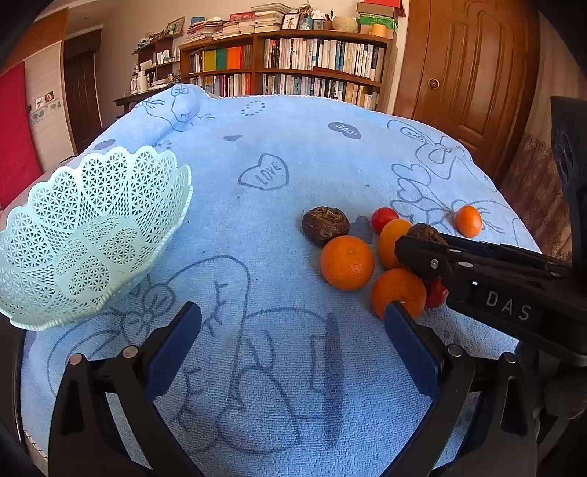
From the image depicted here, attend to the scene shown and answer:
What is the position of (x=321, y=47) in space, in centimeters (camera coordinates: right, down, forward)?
(17.0, -109.1, 91.7)

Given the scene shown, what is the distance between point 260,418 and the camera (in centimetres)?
9.2

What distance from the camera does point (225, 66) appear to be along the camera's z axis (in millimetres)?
1268

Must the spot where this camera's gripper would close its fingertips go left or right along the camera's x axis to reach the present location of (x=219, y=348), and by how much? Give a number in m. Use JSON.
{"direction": "left", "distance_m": 0.043}

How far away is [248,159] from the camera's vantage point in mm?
275

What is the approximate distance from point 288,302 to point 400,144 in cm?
38.7

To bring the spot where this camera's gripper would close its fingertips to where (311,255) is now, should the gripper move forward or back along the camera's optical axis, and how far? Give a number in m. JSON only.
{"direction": "forward", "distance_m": 0.049}

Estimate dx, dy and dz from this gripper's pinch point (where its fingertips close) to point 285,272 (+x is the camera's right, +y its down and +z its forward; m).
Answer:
(-0.004, -0.011, 0.035)

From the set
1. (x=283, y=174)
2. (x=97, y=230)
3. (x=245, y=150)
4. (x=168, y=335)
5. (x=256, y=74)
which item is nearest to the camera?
(x=168, y=335)

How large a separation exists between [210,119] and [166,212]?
31.8 cm

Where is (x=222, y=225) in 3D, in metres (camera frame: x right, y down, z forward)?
(-0.061, -0.013, 0.193)

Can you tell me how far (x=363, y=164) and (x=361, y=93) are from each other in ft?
3.29

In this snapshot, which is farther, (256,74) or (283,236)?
(256,74)

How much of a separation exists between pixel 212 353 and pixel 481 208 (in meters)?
0.40

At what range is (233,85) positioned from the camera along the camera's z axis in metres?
1.33

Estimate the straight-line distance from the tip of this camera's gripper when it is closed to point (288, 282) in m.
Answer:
0.03

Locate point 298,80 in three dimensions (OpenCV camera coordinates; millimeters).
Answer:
(41, -971, 1117)

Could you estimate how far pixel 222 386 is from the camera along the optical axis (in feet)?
0.34

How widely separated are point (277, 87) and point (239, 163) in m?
1.28

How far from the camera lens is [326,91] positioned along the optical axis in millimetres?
1090

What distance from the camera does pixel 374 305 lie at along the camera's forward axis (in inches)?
5.51

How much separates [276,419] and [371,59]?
1355 mm

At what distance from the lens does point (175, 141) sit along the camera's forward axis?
0.29 m

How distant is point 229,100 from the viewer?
457mm

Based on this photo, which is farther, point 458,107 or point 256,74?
point 256,74

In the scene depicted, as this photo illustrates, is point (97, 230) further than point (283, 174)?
No

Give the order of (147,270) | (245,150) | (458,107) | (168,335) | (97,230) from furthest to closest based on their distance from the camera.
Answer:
(458,107) → (245,150) → (97,230) → (147,270) → (168,335)
